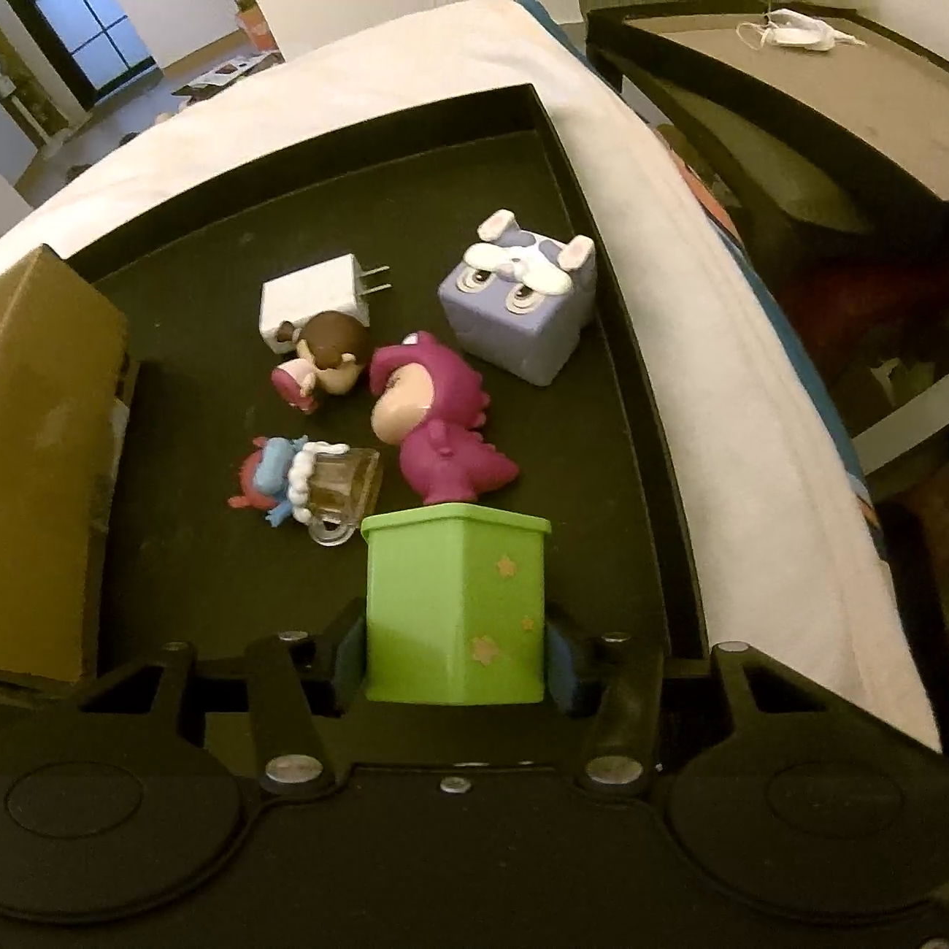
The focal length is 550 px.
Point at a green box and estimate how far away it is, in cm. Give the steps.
Position in the image: (459, 606)
Opposite edges: (455, 503), (455, 706)
Apparent size = 706 - 503 = 203 px
True size ≈ 4.3 cm
Depth = focal length × true size / apparent size = 550 × 4.3 / 203 = 11.7 cm
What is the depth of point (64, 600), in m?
0.176
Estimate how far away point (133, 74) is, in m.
2.003
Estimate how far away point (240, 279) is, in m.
0.277
